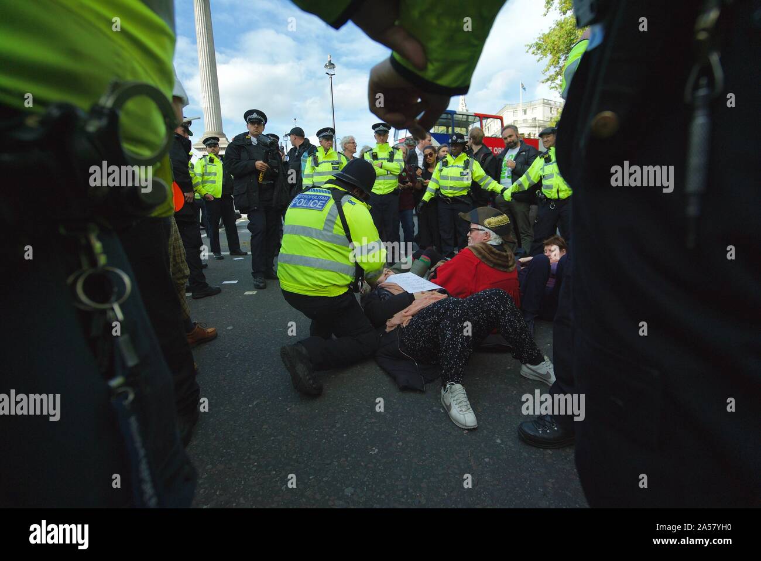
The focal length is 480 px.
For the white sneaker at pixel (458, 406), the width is 0.10 meters.
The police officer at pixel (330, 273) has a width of 0.54 meters.
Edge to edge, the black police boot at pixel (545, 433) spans 0.13 meters.
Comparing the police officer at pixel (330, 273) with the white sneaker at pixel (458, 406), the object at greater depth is the police officer.
